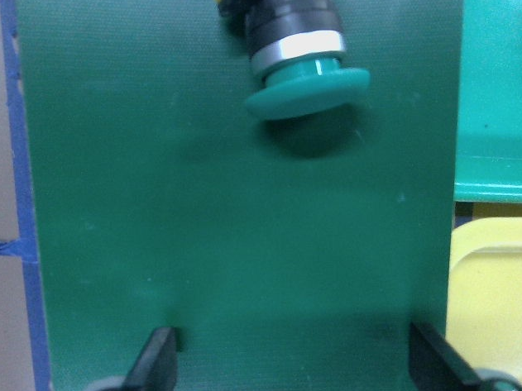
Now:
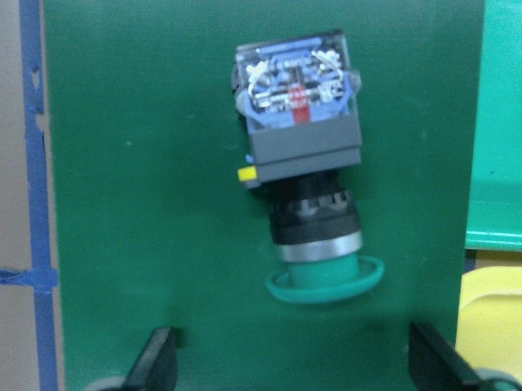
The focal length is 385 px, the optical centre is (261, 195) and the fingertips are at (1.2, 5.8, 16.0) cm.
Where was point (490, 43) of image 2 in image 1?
out of view
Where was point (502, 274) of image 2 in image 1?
[499, 226]
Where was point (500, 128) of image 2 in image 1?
[492, 80]
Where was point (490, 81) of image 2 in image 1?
[479, 31]
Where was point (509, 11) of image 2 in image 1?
out of view
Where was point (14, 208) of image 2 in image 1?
out of view
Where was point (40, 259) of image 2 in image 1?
[26, 229]
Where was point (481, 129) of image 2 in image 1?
[472, 81]
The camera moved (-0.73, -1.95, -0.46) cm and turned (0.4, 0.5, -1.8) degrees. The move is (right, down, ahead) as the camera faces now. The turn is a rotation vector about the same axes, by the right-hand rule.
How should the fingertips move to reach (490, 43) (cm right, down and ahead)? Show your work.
Same point in image 1: out of view, so can't triangulate
Estimated depth ≈ 20.3 cm
Right of the camera = (x − centre x) × depth / focal length = (490 − 261) × 20.3 / 385 = 12.1 cm
Down from the camera = (y − centre y) × depth / focal length = (43 − 195) × 20.3 / 385 = -8.0 cm
From the fingertips = (right, down, depth) − fingertips = (12.1, -8.0, 20.3) − (1.2, 5.8, 16.0) = (10.9, -13.8, 4.3) cm
Would closing now pinch that exact spot? no
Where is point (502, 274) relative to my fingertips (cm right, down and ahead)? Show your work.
Same point in image 1: (499, 226)
Lens distortion: small
Without the rotation = (499, 226) rotated by (-0.4, -0.5, 1.8) degrees = (493, 236)
Shift in y = 236 − 274 = -38 px
Pixels from centre = 236 − 195 = 41 px
Depth = (focal length × move down − pixels from centre × move ahead) / shift = (385 × (-1.95) − 41 × (-0.46)) / (-38) = (-750.75 − (-18.86)) / (-38) = -731.89 / (-38) = 19.3 cm
Right of the camera = (x − centre x) × depth / focal length = (502 − 261) × 19.3 / 385 = 12.1 cm
Down from the camera = (y − centre y) × depth / focal length = (274 − 195) × 19.3 / 385 = 4.0 cm
From the fingertips = (right, down, depth) − fingertips = (12.1, 4.0, 19.3) − (1.2, 5.8, 16.0) = (10.9, -1.8, 3.3) cm
Would closing now pinch that exact spot? no
